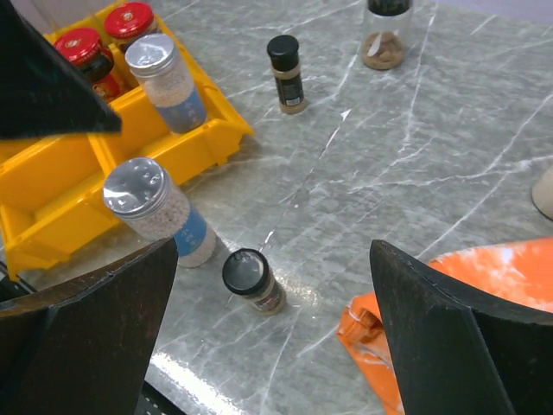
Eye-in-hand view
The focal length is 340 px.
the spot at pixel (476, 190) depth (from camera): 405 mm
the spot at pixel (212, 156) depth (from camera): 458 mm
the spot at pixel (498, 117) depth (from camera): 449 mm
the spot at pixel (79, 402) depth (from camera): 83 mm
